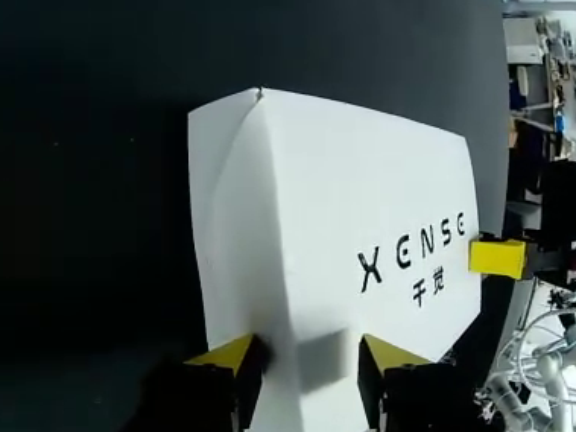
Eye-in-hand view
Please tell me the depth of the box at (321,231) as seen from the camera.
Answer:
~9.8 centimetres
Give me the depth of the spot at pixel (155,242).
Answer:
~12.5 centimetres
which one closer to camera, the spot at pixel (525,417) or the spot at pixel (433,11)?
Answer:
The spot at pixel (433,11)
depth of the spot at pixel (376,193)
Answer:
~11.6 centimetres
